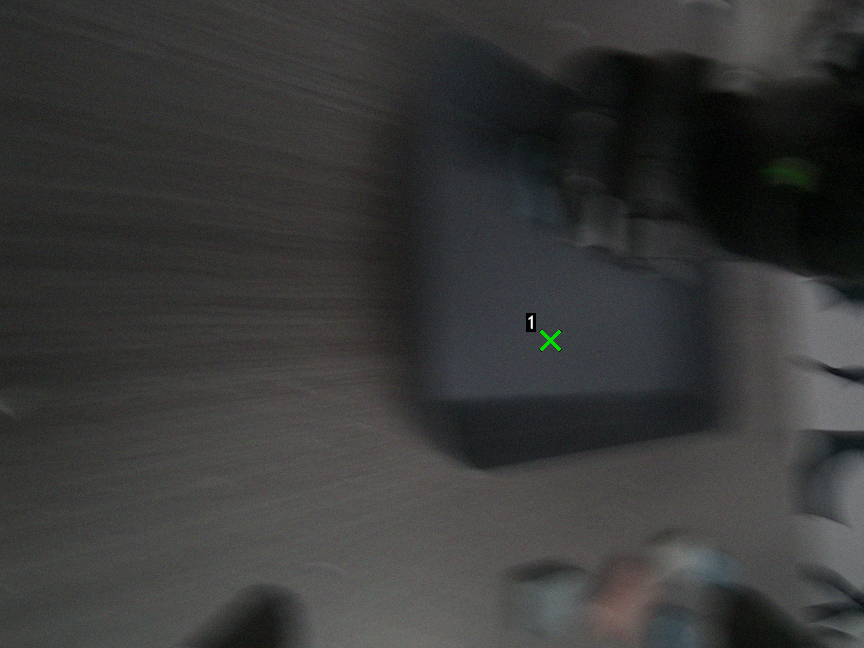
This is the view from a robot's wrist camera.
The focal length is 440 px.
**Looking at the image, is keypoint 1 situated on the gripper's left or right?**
right

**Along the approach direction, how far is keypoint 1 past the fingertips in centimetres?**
19

